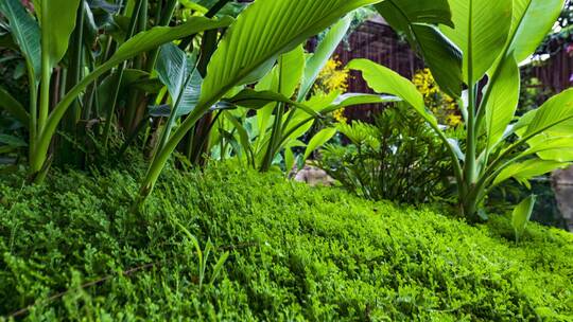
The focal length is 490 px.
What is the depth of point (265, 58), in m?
1.111
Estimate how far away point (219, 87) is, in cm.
112.6
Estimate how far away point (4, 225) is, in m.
1.017
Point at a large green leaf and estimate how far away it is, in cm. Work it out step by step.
Pixel: (127, 53)
Edges: (38, 148), (227, 17)
Apparent size = sqrt((227 - 38)^2 + (148 - 17)^2) = 230 px
Real size ≈ 51.4 cm
Distance = focal length * real size / apparent size = 490 * 51.4 / 230 = 109.5 cm
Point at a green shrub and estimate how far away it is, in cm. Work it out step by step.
Pixel: (391, 159)
Edges: (323, 149), (451, 166)
Apparent size = sqrt((451 - 323)^2 + (166 - 149)^2) = 129 px
Real size ≈ 43.8 cm
Distance = focal length * real size / apparent size = 490 * 43.8 / 129 = 166.4 cm
